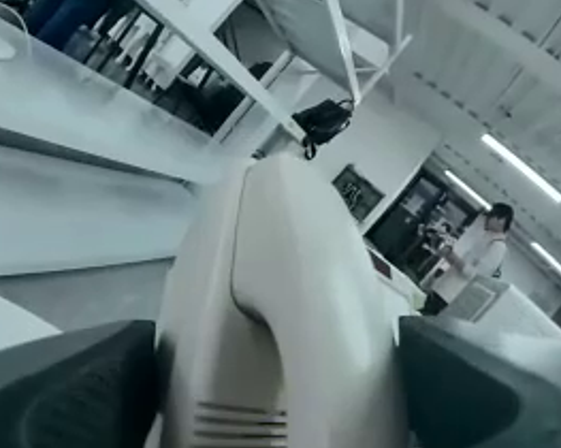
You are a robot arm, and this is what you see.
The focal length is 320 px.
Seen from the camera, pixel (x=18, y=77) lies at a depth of 22.8 in.
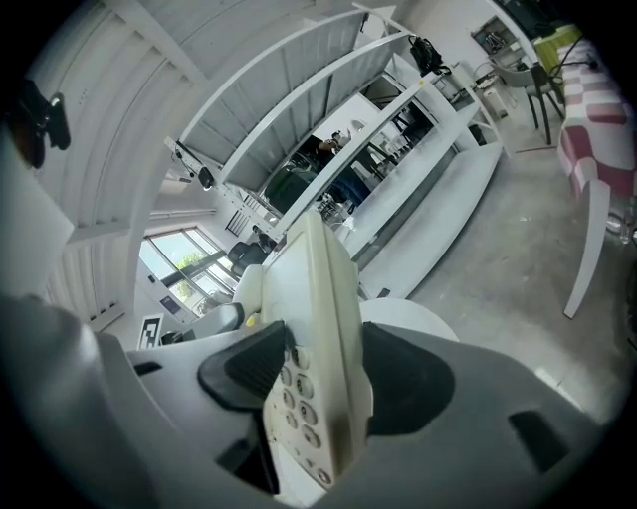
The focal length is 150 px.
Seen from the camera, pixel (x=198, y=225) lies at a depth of 236.5 in.
